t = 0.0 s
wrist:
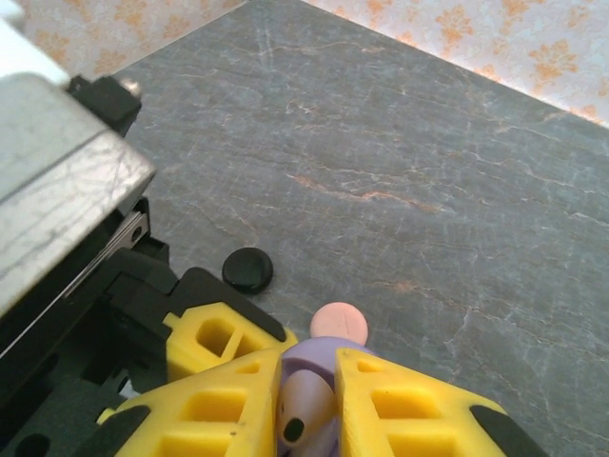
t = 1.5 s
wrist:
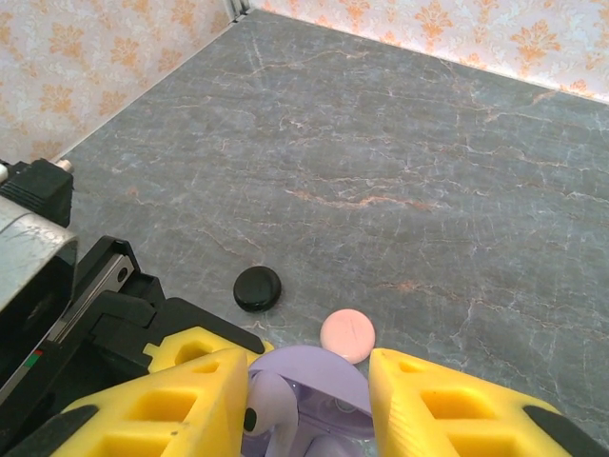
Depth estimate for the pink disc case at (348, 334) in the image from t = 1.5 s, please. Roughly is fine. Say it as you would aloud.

Thirty-three centimetres.

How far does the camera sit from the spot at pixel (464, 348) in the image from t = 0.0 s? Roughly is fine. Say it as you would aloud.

Thirty-two centimetres.

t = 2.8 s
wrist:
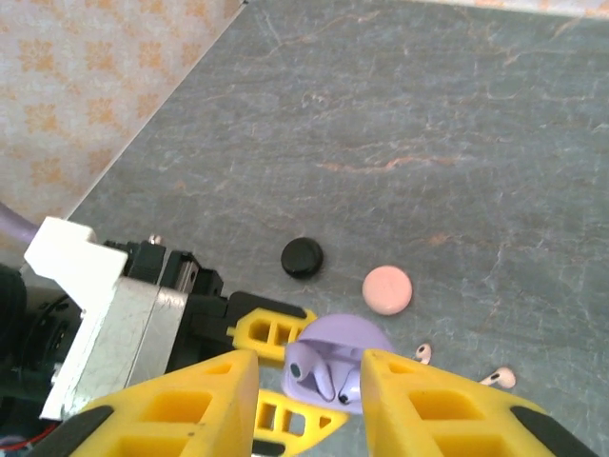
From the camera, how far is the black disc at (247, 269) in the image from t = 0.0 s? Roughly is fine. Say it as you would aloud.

Thirty-five centimetres.

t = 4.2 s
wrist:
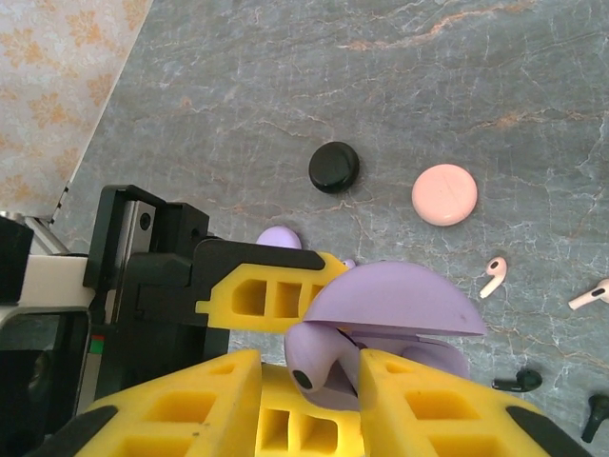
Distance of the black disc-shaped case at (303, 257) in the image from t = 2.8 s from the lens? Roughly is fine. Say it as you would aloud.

Forty-two centimetres.

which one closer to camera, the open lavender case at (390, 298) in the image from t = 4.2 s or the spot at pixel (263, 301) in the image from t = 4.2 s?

The open lavender case at (390, 298) in the image from t = 4.2 s.

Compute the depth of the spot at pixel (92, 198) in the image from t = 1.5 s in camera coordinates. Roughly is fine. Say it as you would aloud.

Fifty-one centimetres.

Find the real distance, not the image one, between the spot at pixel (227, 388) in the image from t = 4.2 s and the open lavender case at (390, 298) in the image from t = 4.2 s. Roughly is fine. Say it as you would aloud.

Four centimetres.

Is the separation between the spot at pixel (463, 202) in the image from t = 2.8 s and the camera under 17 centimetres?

No.

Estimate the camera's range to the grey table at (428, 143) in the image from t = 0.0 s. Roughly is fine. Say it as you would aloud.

Forty-six centimetres.

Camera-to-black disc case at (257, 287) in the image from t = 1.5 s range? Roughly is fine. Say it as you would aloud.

Thirty-seven centimetres.

